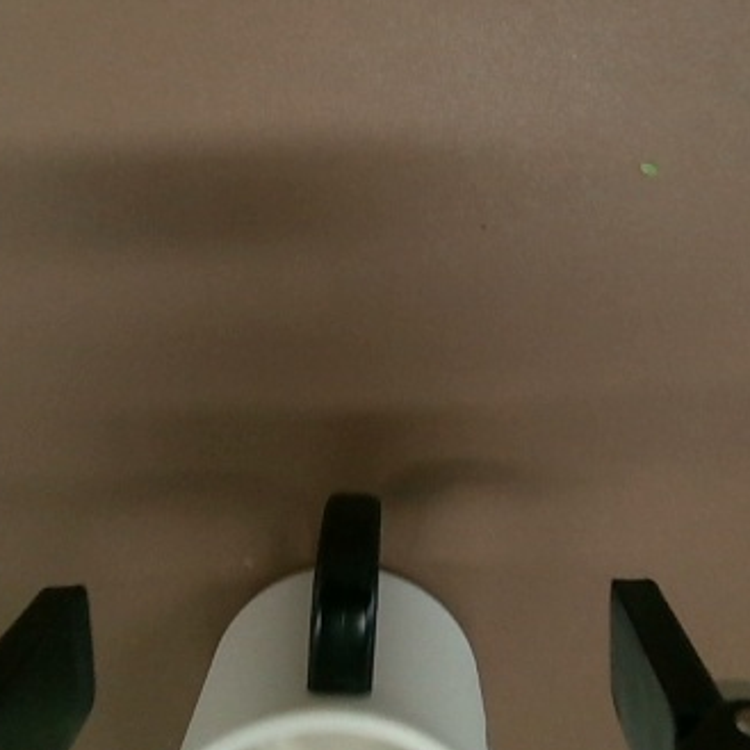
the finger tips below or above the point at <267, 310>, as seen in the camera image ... below
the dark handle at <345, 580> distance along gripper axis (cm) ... 6
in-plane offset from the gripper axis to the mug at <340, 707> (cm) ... 1 to the left, 5 down
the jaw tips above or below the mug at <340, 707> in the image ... above
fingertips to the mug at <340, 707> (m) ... 0.07
